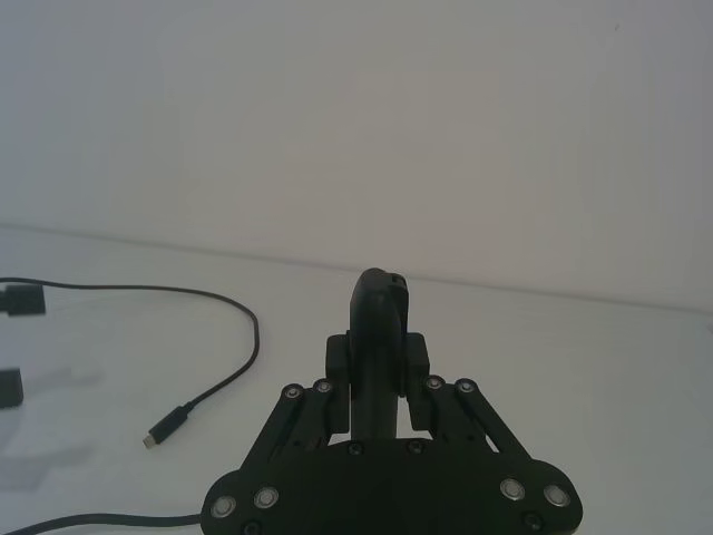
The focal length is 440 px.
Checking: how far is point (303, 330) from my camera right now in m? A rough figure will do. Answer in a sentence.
It's 0.41 m away.
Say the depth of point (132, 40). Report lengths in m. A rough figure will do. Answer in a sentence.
That's 0.50 m.
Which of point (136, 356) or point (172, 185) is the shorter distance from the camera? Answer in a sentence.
Point (136, 356) is closer to the camera.
